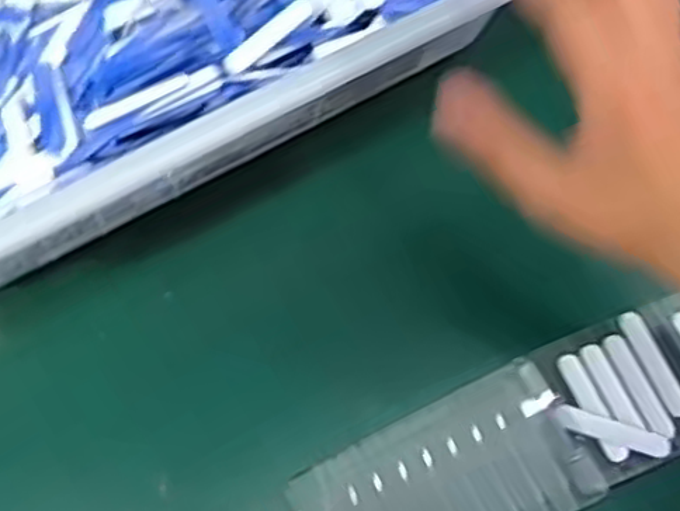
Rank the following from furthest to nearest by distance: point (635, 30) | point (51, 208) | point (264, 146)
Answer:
1. point (264, 146)
2. point (51, 208)
3. point (635, 30)

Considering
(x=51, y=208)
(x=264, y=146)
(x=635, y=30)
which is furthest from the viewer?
(x=264, y=146)

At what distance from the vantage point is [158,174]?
1.294 ft

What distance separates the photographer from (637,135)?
12.87 inches

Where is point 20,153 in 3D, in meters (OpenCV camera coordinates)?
(-0.148, -0.047, 0.398)

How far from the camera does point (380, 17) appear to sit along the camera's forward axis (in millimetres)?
407

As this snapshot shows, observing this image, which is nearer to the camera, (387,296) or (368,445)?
(368,445)

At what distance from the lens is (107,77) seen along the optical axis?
411mm

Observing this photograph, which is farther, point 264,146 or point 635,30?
point 264,146

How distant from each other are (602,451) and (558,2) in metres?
0.192

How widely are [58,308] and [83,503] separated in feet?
0.294

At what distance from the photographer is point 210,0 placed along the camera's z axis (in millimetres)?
408

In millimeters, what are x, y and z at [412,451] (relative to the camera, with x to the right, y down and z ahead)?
(31, 85, 376)

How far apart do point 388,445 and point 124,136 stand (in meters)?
0.182

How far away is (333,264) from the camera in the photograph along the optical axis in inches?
16.76

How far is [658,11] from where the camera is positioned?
0.332 meters

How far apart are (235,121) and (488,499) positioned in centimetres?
20.1

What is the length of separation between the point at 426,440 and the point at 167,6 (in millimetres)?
234

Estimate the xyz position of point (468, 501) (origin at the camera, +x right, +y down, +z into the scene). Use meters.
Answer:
(0.055, 0.105, 0.368)

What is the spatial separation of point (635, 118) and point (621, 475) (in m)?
0.157

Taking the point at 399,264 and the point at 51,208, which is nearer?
the point at 51,208

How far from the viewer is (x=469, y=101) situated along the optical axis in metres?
0.334

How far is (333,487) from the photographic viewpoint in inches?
14.59
